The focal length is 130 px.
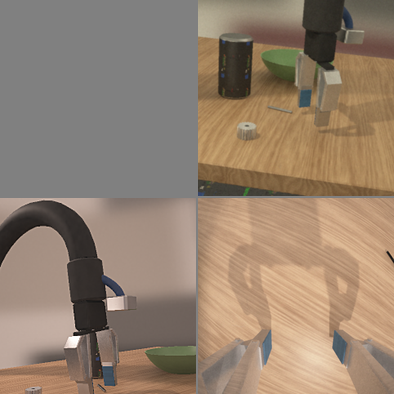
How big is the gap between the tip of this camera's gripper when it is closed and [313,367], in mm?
51

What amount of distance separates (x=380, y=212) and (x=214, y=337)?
1.019 feet

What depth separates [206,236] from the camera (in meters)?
0.148

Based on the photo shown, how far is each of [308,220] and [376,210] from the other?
11.2cm

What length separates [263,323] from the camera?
0.487 ft

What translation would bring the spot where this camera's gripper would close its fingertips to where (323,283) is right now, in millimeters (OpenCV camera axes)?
(24, -61, 12)

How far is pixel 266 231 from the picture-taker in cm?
14.5

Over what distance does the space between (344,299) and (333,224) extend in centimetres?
9.5

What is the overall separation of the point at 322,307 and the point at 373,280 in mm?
75

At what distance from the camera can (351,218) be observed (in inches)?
5.49

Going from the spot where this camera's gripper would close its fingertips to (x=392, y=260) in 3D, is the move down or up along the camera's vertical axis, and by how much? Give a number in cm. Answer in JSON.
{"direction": "up", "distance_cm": 9.5}

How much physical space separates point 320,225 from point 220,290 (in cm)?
15.4

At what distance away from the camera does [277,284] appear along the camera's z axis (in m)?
0.146

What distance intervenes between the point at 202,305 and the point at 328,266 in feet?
0.589

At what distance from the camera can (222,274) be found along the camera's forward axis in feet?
0.487

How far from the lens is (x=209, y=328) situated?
0.152 m

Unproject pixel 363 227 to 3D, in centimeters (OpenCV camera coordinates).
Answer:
(9.1, -9.1, 13.9)

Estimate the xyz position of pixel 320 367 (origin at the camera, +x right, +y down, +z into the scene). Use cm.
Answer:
(3.2, 9.4, 14.8)

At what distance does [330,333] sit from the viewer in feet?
0.478

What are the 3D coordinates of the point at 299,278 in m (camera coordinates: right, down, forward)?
(0.004, -0.020, 0.145)

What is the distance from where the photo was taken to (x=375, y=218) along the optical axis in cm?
13.8
